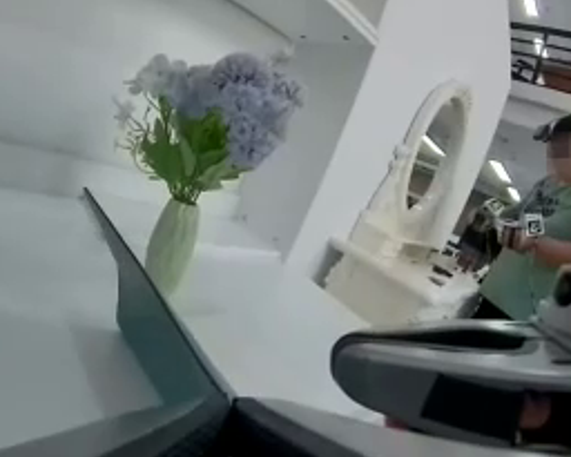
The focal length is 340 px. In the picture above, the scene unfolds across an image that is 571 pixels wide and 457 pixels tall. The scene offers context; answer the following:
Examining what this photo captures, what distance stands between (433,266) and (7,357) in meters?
1.721

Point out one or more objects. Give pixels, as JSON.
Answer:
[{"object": "cover", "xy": [166, 319]}]

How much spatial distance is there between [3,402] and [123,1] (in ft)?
2.173

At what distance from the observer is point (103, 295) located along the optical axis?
1.147 feet

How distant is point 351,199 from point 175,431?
1.256 m

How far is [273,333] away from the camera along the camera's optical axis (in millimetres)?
439

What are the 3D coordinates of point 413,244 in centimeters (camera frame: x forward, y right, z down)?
(150.0, 57.5, 6.8)

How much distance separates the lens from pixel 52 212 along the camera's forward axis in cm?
48.4

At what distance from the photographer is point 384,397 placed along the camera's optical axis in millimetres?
126

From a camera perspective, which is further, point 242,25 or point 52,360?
point 242,25

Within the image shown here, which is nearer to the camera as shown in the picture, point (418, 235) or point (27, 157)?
point (27, 157)

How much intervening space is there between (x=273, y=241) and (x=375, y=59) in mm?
464

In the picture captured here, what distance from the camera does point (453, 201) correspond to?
6.420ft

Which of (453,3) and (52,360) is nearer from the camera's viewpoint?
(52,360)

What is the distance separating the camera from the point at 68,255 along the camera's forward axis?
0.392m

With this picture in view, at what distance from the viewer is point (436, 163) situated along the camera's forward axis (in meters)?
1.749

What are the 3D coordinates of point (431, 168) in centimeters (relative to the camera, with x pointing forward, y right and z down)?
(176.6, 78.3, -31.9)

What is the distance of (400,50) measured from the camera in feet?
3.646
